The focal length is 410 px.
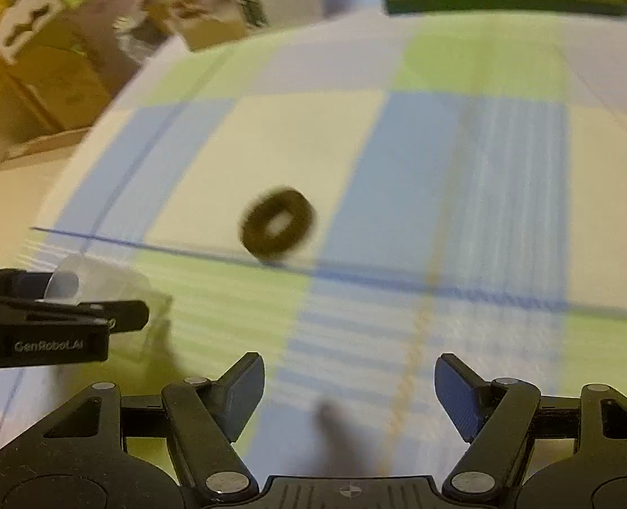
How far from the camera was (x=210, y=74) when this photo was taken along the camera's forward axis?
1.402 feet

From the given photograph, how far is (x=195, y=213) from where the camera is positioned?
0.303 m

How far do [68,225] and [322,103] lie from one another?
263 millimetres

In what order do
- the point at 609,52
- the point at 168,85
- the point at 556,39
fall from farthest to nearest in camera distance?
the point at 168,85, the point at 556,39, the point at 609,52

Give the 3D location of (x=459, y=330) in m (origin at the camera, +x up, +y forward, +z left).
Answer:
(-0.038, 0.198, -0.072)

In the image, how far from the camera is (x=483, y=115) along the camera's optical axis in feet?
0.904

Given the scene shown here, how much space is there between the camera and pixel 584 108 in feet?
0.827

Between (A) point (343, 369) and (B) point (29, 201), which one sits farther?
(B) point (29, 201)

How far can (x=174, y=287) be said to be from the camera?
10.62 inches

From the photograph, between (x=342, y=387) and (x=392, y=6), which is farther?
(x=392, y=6)

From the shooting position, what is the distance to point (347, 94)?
33.0cm

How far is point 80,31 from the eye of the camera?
845mm

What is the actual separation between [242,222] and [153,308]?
8.4 cm

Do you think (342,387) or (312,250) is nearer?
(342,387)

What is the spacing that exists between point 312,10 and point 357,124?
8.17 inches

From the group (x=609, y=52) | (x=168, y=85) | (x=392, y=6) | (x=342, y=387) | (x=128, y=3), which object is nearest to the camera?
(x=342, y=387)

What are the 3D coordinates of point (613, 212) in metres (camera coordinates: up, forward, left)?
(0.026, 0.203, -0.177)

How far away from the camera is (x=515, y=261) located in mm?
208

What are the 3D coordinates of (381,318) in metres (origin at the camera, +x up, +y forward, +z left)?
(-0.033, 0.214, -0.035)

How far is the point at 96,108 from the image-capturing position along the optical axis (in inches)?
40.19

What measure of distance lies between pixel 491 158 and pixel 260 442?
0.722 feet

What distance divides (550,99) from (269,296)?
25.1 centimetres

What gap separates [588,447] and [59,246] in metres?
0.407
